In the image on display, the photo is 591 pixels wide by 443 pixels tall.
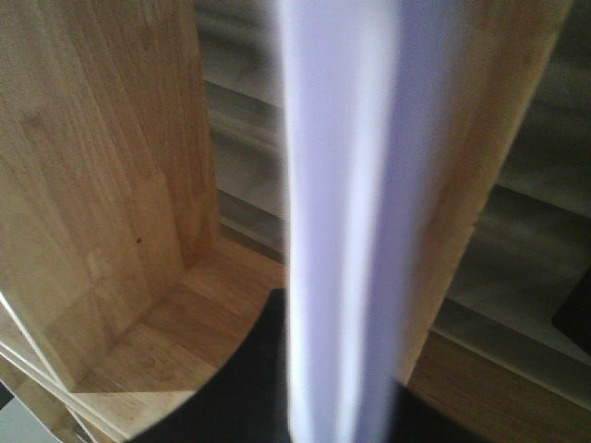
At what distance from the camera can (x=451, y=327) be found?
2.078 ft

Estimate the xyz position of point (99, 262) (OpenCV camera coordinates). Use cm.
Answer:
(-18.9, 5.3, 44.8)

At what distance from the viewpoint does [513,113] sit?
0.192 m

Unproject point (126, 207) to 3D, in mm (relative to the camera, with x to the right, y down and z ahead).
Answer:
(-164, -1, 449)

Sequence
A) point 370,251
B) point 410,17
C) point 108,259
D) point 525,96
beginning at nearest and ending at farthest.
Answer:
1. point 370,251
2. point 410,17
3. point 525,96
4. point 108,259

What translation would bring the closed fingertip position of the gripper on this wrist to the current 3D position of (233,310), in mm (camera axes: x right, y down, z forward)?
(-78, 102, 471)

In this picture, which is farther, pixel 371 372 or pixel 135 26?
pixel 135 26

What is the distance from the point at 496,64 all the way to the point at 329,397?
16.9cm

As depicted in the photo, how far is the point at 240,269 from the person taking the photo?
639 mm

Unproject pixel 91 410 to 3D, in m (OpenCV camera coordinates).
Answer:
(-0.213, 0.213, 0.487)

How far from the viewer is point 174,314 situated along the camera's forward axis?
574mm

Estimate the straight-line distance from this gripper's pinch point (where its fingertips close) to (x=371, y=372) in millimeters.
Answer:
44

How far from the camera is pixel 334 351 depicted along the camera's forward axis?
0.280 feet

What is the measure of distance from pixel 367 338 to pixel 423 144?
5.86 inches

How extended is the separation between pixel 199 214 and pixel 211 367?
0.610ft

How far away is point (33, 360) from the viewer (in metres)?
0.487

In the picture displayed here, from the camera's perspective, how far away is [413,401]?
70mm

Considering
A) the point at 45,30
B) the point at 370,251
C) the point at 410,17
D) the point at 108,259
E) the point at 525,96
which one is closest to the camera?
the point at 370,251

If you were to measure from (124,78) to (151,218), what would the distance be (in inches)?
6.56

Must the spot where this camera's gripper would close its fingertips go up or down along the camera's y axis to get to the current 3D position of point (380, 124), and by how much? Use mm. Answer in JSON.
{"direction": "up", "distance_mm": 42}

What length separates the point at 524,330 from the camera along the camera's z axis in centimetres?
56.2

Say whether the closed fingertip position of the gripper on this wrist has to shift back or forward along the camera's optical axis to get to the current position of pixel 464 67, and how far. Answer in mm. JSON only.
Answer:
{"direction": "forward", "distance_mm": 86}

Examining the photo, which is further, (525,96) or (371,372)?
(525,96)

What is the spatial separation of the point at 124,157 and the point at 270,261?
296mm

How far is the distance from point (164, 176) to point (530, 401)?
1.647ft

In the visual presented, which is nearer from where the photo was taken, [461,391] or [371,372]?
[371,372]

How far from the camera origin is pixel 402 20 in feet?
0.203
